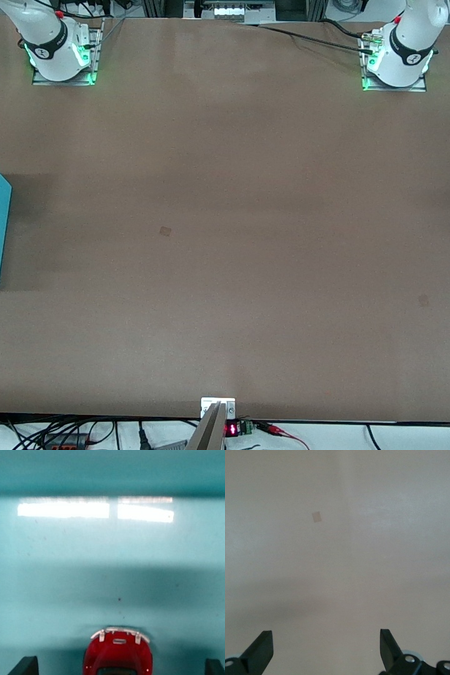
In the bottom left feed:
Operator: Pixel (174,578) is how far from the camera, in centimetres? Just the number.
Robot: 19.4
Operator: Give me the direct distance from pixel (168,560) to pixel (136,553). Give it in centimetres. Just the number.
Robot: 2.2
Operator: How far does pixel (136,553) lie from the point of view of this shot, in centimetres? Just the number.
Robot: 19.5
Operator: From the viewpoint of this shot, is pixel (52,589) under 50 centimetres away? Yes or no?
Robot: Yes
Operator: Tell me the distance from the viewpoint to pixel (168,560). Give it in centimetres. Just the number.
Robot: 19.4
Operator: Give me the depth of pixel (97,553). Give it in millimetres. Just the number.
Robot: 197
